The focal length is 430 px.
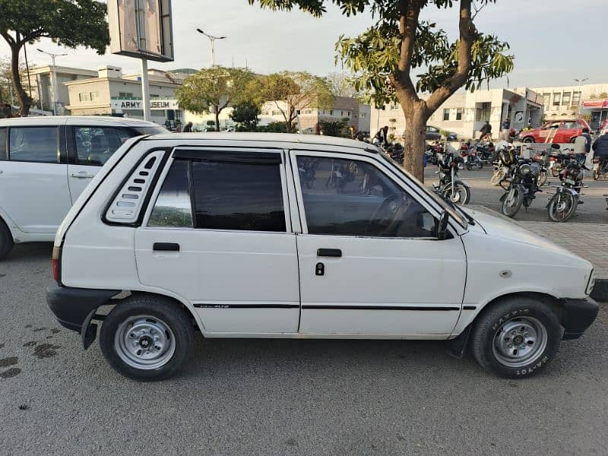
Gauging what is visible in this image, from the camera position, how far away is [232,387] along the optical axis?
318 cm

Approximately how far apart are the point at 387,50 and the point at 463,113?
45701 millimetres

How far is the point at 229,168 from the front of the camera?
3.09m

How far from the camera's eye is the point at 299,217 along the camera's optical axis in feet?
9.96

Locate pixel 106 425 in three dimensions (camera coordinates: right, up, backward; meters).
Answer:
(-1.25, -1.25, -2.74)

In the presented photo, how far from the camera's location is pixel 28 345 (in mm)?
3775

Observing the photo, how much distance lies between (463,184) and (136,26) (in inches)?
335

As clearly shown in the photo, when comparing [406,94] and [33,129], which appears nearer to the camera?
[33,129]

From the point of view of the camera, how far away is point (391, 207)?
3.13 metres

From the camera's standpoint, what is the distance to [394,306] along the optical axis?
3.09 metres

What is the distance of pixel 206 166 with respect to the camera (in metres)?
3.08

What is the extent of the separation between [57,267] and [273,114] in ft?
186

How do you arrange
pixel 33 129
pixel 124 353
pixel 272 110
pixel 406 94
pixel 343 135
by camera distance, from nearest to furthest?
pixel 124 353 < pixel 33 129 < pixel 406 94 < pixel 343 135 < pixel 272 110

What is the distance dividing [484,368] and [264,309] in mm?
1789

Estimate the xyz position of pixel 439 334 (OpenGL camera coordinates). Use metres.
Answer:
(1.00, -0.78, -3.21)

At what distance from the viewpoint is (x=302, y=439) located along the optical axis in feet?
8.68

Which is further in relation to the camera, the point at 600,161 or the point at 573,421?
the point at 600,161

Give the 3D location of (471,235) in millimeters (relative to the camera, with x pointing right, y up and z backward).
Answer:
(1191, -57, -3090)

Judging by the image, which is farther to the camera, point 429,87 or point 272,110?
point 272,110

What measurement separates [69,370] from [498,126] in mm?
50649

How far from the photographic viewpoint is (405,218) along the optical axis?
3.09 meters

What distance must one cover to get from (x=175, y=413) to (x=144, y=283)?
0.89m

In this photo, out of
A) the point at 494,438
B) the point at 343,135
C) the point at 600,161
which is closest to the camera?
the point at 494,438
